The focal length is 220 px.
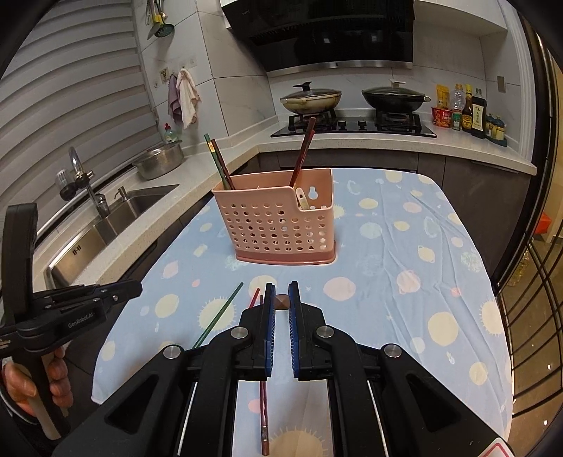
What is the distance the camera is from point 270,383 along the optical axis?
21.9 centimetres

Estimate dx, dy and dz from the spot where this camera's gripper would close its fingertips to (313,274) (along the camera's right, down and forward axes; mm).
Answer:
(48, 25, 219)

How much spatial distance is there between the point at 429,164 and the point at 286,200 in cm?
71.2

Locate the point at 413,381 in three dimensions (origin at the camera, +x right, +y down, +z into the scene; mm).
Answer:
(41, 46, 48)

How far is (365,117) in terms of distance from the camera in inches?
41.69

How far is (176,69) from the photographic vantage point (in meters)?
0.739

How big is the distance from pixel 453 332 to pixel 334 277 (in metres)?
0.207

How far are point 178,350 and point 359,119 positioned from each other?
124.2cm

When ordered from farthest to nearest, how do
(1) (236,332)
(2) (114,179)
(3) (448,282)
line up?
(2) (114,179) > (3) (448,282) > (1) (236,332)

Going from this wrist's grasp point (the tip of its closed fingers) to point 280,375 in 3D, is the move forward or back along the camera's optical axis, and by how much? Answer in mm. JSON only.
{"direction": "forward", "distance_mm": 98}

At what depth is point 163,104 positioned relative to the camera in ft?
2.931

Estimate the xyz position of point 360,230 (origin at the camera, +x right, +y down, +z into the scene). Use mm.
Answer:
(152, -11, 409)

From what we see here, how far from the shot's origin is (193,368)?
61 mm

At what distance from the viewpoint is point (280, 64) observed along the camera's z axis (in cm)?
100.8

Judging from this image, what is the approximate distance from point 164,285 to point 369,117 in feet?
4.145

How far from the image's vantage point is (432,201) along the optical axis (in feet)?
1.448

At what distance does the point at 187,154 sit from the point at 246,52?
27.45 inches

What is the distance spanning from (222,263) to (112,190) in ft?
2.757

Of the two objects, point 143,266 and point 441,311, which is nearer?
point 441,311

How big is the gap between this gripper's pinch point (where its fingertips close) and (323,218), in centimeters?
20.2

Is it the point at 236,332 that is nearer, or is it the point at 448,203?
the point at 236,332

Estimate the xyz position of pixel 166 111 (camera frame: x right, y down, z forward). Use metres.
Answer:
(-0.629, -0.676, 0.917)

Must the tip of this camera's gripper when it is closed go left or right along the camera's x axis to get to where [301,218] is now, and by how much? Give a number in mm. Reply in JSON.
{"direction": "right", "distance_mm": 26}

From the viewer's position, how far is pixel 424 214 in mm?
410

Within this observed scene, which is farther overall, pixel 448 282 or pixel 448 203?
pixel 448 203

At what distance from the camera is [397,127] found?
0.799 meters

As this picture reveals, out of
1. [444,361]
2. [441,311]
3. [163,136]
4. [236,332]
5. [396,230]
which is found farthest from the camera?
[163,136]
